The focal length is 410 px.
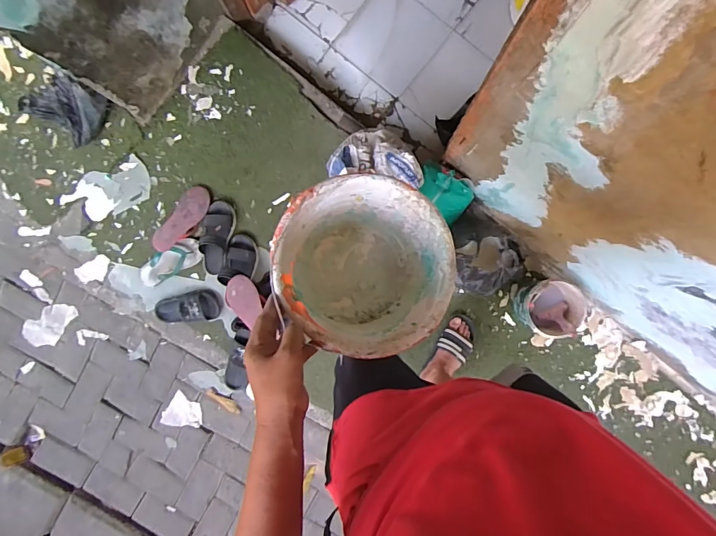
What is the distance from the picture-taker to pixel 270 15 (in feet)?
4.888

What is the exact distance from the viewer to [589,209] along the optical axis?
2.657ft

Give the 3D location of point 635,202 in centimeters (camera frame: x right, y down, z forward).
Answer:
(45.7, -10.8, 67.1)

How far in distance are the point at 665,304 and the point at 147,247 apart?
158.1 cm

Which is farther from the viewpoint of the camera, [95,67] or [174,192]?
[174,192]

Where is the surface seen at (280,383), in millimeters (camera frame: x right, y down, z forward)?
(-81, 121, 427)

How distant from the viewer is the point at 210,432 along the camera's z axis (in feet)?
5.044

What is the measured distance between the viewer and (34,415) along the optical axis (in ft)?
5.890

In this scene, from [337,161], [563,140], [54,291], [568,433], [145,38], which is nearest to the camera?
[568,433]

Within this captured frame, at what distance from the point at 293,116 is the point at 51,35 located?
2.160ft

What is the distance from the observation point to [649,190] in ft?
2.043

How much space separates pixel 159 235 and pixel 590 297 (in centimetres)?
143.4

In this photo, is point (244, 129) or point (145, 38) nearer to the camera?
point (145, 38)

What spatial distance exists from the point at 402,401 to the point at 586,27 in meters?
0.512

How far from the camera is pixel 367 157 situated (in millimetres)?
1071

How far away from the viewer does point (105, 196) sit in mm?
1483

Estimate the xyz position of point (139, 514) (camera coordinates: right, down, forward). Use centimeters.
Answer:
(-88.8, 100.2, 165.2)

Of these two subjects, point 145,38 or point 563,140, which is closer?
point 563,140

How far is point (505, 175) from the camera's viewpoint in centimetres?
97.2

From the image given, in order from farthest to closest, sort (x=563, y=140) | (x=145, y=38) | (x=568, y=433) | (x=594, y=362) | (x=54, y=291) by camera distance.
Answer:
(x=54, y=291) > (x=594, y=362) > (x=145, y=38) > (x=563, y=140) > (x=568, y=433)

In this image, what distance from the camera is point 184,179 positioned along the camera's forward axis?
1.425 meters

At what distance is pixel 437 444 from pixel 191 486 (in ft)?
5.149

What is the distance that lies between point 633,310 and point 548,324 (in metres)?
0.220
